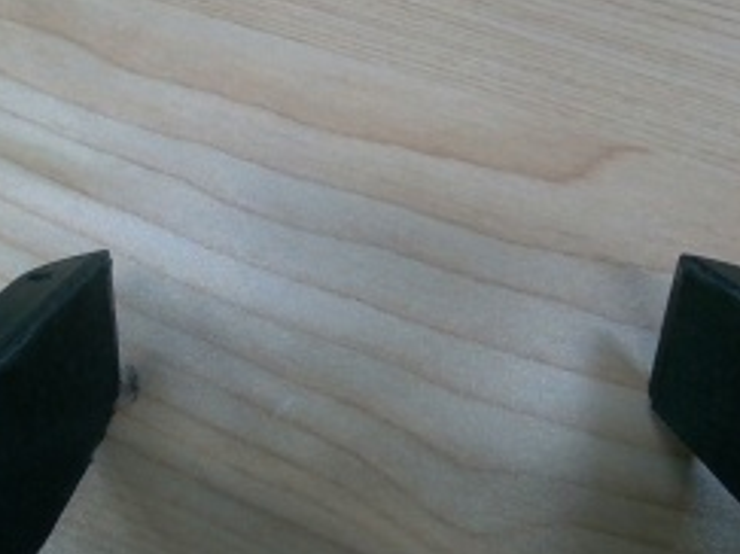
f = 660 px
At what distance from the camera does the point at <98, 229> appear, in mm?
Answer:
112 millimeters
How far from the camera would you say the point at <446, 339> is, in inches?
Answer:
4.3 inches
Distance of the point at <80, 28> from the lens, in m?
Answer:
0.132 meters
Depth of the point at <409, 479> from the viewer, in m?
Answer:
0.098 meters
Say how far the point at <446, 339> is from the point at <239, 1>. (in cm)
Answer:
8.5 centimeters
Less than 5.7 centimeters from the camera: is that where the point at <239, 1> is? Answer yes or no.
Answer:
no
